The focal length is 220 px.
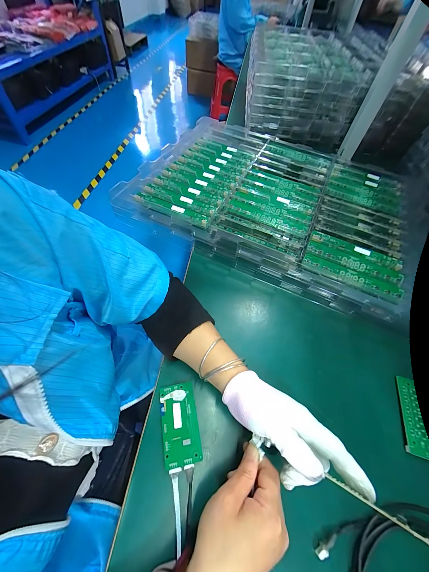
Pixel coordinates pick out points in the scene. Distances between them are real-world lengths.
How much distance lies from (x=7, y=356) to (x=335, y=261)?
0.464 m

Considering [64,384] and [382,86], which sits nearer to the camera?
[64,384]

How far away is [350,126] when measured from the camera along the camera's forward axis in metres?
0.683

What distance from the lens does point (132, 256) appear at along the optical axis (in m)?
0.297

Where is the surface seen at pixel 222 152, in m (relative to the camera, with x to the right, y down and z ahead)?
(0.021, -0.373, 0.606)

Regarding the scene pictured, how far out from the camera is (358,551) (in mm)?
246

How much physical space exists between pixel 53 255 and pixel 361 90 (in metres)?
0.876

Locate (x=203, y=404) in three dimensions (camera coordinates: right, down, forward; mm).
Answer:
(-16, 175, 321)

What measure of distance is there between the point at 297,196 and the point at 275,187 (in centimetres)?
5.8

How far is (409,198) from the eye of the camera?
0.521m

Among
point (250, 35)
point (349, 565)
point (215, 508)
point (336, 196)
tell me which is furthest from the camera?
point (250, 35)

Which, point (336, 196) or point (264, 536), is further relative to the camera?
point (336, 196)

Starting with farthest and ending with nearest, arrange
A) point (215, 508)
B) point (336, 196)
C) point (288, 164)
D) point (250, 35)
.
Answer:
point (250, 35)
point (288, 164)
point (336, 196)
point (215, 508)

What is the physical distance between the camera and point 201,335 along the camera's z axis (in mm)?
303

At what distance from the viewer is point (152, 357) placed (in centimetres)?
47.4

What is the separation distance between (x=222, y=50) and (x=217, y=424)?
2.924m

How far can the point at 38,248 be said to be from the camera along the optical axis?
18.8 centimetres

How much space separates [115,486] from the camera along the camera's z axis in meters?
0.378

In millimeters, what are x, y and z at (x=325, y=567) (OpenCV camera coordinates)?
(122, 311, 240)

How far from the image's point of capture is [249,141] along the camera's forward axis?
2.062 ft

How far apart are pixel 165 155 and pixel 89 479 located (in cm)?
67.0

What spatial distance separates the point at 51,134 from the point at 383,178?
270.4cm

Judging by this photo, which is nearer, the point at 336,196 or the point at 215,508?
the point at 215,508
